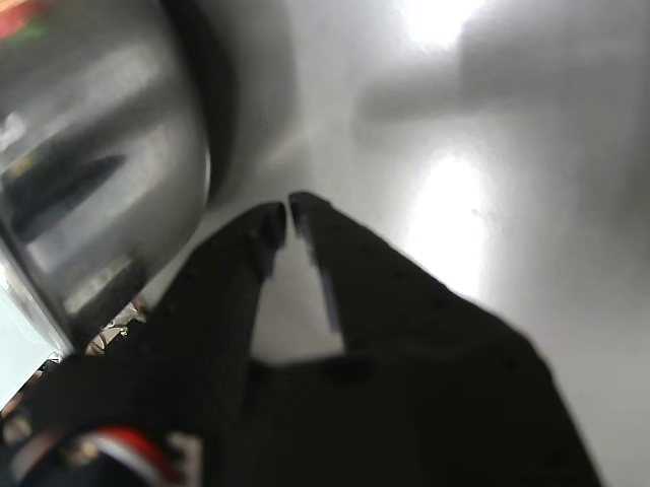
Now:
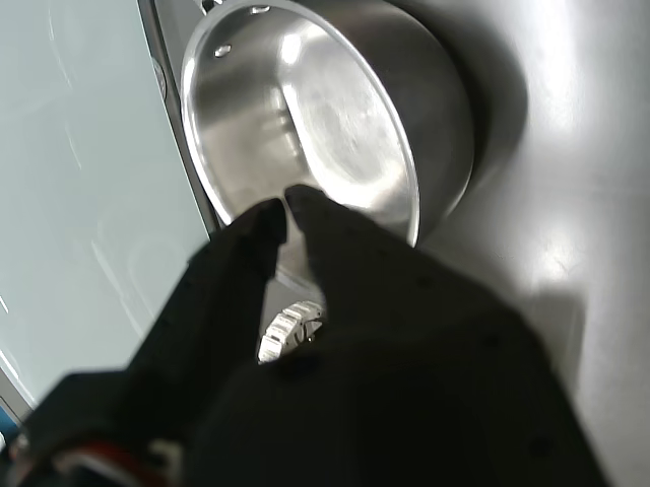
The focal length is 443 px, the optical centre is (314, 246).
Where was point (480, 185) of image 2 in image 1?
[244, 187]
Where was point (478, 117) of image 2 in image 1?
[222, 84]
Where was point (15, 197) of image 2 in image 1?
out of view
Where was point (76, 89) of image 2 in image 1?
out of view
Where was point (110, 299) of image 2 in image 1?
out of view
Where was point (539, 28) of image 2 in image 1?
out of view
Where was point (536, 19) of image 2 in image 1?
out of view
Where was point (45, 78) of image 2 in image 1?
out of view
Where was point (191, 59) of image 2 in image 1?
out of view
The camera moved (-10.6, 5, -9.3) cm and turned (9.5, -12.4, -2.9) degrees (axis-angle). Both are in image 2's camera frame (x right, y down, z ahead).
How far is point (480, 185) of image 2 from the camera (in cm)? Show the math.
Match in image 1: (244, 187)
Lens distortion: too large to triangulate
Estimated depth ≈ 29.0 cm
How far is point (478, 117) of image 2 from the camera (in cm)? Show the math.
Match in image 1: (222, 84)
Lens distortion: too large to triangulate
Estimated depth ≈ 26.3 cm
